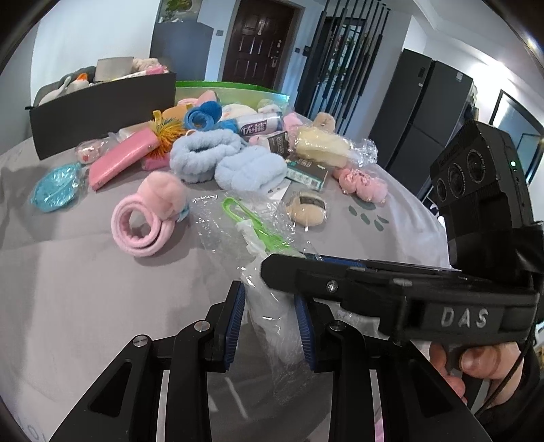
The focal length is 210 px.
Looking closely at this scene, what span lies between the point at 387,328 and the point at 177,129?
29.3 cm

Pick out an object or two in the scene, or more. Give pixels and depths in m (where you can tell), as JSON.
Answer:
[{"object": "green plastic comb", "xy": [271, 241], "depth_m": 0.140}, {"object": "black box", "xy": [102, 98]}, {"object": "teal packet", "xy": [56, 187]}, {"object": "pink case", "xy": [118, 159], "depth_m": 0.193}, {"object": "pink fuzzy band", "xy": [146, 218]}, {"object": "clear plastic bag", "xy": [268, 312]}]

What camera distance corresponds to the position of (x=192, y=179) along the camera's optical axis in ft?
0.716

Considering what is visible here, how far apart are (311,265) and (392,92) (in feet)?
8.590

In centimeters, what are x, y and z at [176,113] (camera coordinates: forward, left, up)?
(28.1, 15.5, 19.8)

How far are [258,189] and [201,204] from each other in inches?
3.31

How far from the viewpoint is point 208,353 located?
6.5 centimetres

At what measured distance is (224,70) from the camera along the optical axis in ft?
7.444

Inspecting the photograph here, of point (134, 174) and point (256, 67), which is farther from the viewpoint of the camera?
point (256, 67)

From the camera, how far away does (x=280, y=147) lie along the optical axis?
285 mm

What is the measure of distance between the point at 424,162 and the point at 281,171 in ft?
7.293

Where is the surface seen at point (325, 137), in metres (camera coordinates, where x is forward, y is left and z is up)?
(0.273, -0.080, 0.138)

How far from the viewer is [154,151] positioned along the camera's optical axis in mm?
220

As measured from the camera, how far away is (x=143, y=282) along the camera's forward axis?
13.4 cm

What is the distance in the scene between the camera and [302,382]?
0.108 meters

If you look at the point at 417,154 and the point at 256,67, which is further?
the point at 256,67

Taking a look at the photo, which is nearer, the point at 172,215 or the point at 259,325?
the point at 259,325

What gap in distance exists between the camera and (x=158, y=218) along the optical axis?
0.134 metres
